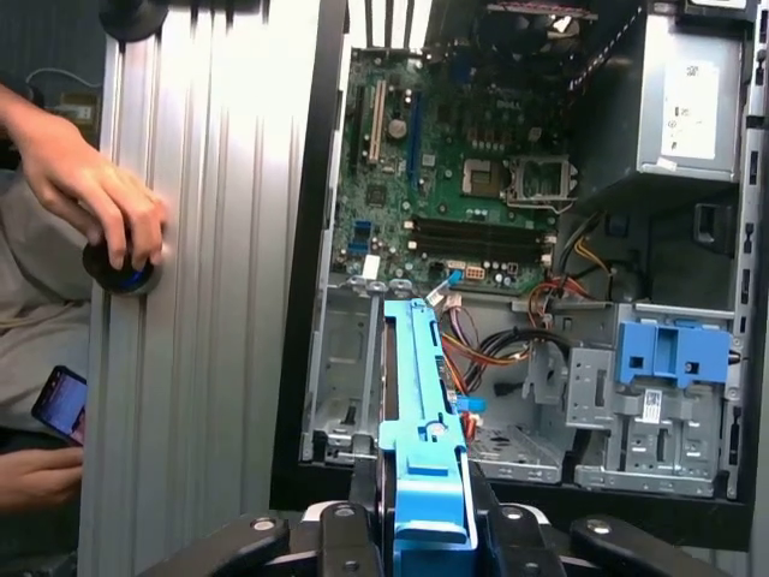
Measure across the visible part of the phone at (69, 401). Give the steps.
Physical size ~ 7.9 cm
Opposite edges: (54, 430), (82, 379)
Apparent size = sqrt((82 - 54)**2 + (430 - 379)**2) = 58 px
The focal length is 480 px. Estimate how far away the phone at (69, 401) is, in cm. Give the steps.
Depth = focal length * physical size / apparent size = 480 * 7.9 / 58 = 65.4 cm
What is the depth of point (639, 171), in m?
0.375
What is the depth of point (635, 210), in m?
0.495
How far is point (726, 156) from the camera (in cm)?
37.6
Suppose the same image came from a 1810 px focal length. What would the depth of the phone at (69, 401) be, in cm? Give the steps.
Depth = focal length * physical size / apparent size = 1810 * 7.9 / 58 = 246.5 cm
